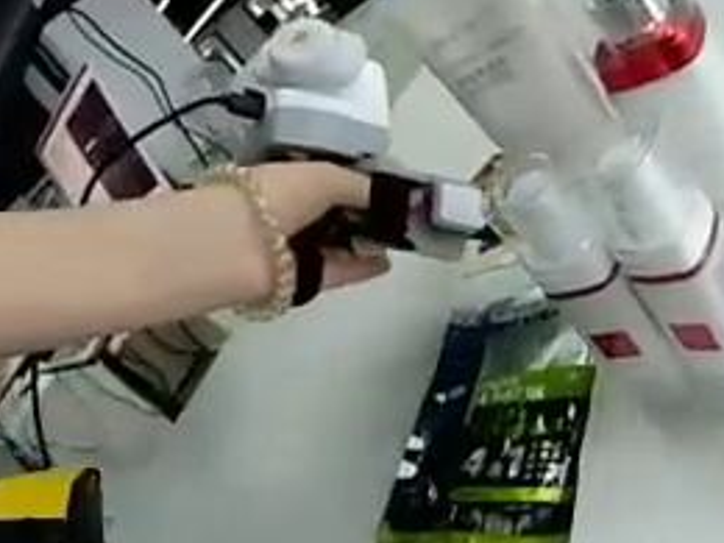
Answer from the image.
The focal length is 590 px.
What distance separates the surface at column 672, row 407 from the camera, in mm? 211 mm
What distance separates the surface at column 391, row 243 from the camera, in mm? 328 mm
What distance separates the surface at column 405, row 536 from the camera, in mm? 275 mm
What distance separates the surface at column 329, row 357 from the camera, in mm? 476 mm
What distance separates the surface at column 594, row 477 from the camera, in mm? 221 mm
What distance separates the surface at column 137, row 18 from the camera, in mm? 4227 mm
